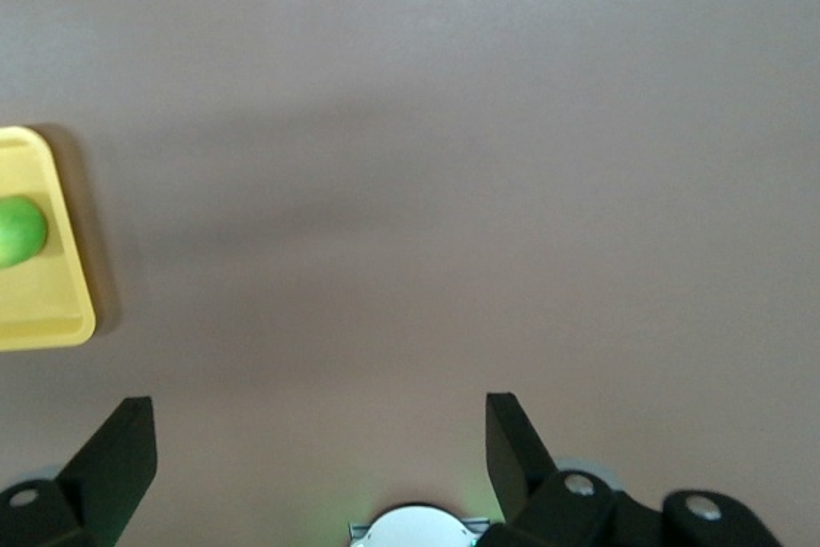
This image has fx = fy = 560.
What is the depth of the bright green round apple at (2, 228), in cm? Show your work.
Physical span ≈ 7.5 cm
Edge pixels: (2, 198), (2, 266)
Apparent span = 266 - 198 = 68 px
Depth = focal length * physical span / apparent span = 560 * 7.5 / 68 = 61.8 cm
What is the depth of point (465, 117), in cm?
59.0
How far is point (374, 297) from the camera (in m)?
0.657
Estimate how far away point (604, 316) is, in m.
0.643
